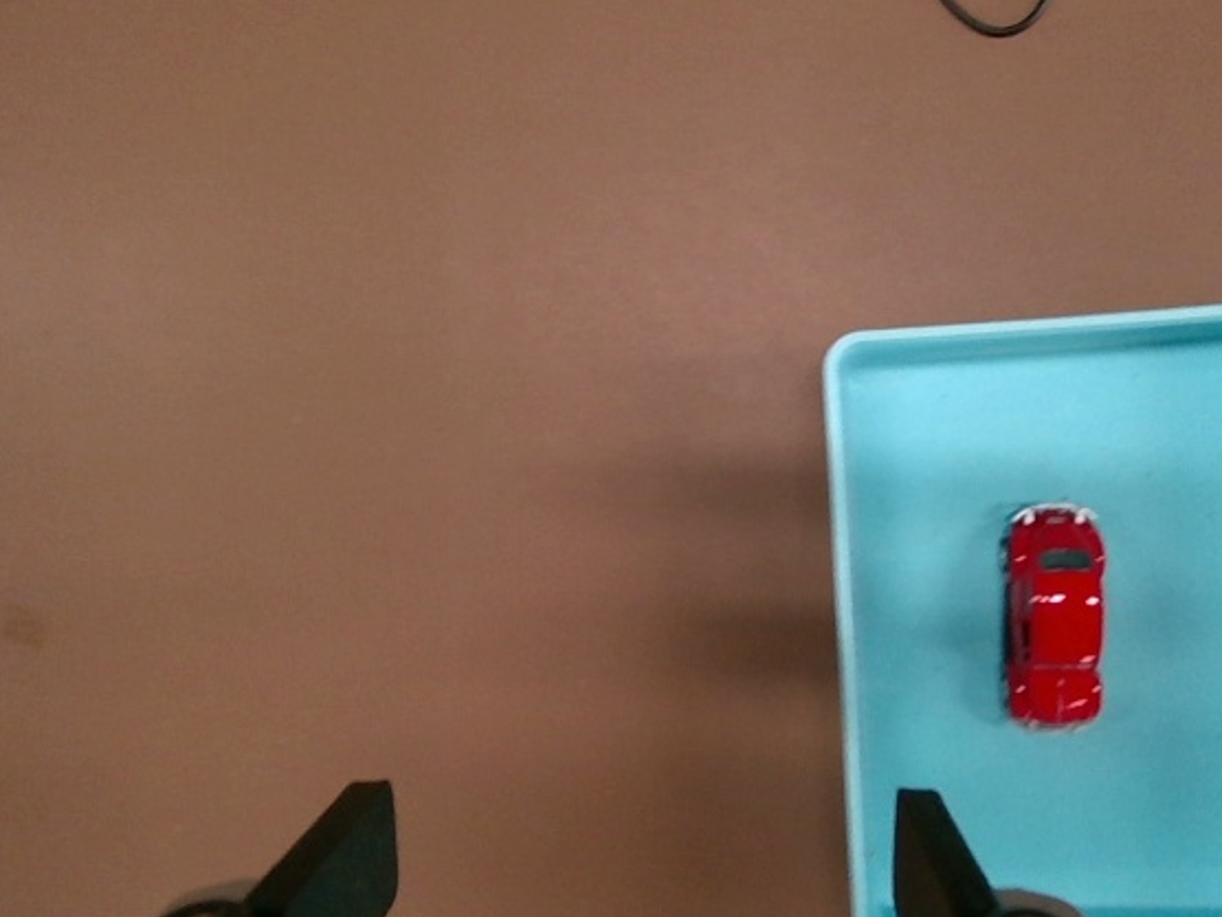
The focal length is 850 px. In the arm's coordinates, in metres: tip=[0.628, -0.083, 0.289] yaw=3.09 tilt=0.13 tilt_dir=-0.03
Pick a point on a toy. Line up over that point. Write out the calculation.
Toy: pixel (1051, 539)
Where the gripper would land: (754, 548)
Error right in the picture ≈ 0.143 m
Error up in the picture ≈ 0.010 m
Picture right, in the arm's axes = (cos(yaw), sin(yaw)) = (cos(3.09), sin(3.09)) = (-0.999, 0.052)
Picture up, in the arm's axes = (-sin(yaw), cos(yaw)) = (-0.052, -0.999)
Move = error right · picture right + error up · picture up = 0.143 · (-0.999, 0.052) + 0.010 · (-0.052, -0.999) = (-0.143, -0.003) m
New position = tip + move = (0.628, -0.083) + (-0.143, -0.003) = (0.485, -0.086) m
Length of the move = √((-0.143)² + (-0.003)²) = 0.143 m
Lined up to begin with (within 0.02 m)? 0.143 ≥ 0.02, so no
